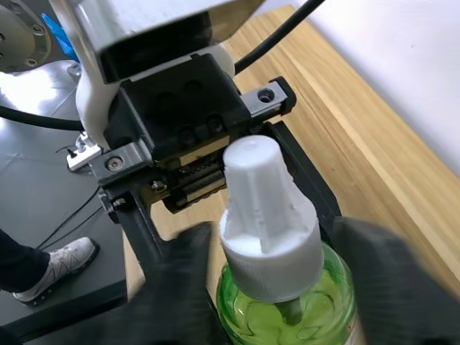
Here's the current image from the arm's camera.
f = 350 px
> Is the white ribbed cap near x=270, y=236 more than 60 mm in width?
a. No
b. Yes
a
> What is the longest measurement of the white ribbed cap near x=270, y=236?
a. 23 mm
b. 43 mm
b
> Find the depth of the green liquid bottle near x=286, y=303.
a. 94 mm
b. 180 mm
a
